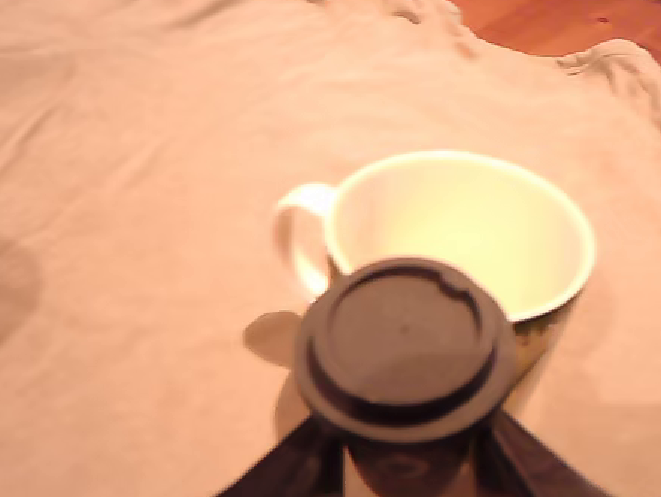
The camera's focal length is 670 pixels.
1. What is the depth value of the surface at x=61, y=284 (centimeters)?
About 28.5cm
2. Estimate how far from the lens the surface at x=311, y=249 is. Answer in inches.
About 10.5in
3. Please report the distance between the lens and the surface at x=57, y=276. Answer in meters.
About 0.288m
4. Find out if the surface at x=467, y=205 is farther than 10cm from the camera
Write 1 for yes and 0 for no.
1
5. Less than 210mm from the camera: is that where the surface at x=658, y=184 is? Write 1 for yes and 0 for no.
0
